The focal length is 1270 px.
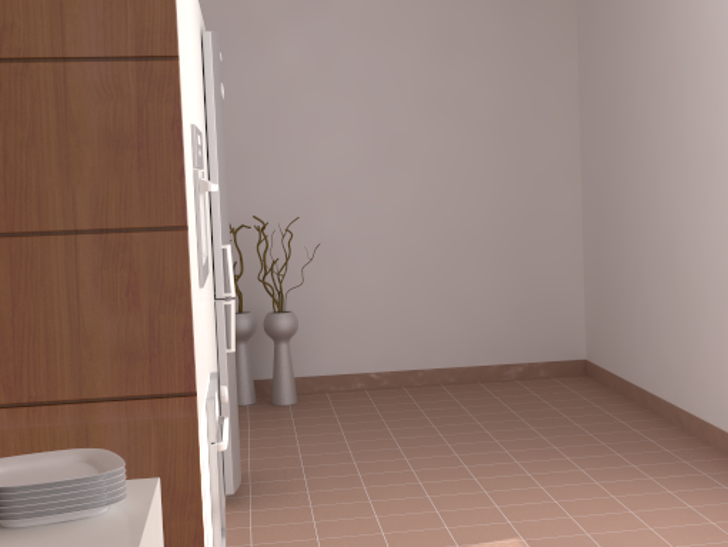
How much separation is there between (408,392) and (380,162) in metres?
1.42

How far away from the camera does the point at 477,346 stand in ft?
26.2

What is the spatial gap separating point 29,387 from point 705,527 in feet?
8.37

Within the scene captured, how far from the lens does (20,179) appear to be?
9.95 feet

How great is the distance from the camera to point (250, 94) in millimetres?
7733

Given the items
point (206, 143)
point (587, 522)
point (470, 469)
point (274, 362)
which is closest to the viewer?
point (587, 522)

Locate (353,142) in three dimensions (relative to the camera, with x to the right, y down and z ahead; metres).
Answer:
(-0.06, -0.80, 7.81)

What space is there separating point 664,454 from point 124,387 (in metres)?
3.28

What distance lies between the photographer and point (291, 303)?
7.84 m

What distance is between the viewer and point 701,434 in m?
5.93

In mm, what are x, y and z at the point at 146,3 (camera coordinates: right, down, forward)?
(-504, -630, 3032)

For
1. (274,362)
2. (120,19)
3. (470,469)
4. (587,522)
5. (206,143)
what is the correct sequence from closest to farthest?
1. (120,19)
2. (587,522)
3. (206,143)
4. (470,469)
5. (274,362)

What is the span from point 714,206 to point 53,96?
3.51 m

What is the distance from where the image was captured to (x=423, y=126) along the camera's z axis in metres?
7.84

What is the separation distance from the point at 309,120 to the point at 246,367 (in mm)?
1542

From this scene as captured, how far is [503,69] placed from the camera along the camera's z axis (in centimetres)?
787

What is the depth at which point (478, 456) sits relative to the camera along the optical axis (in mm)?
5856

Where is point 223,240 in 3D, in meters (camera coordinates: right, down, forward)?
(-0.55, -0.13, 5.12)

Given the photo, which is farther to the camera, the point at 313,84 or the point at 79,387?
the point at 313,84

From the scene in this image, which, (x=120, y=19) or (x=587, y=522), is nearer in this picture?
(x=120, y=19)

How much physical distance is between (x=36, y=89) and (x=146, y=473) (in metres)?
0.94

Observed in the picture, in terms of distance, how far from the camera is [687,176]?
6.00 metres

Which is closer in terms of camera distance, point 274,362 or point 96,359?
point 96,359
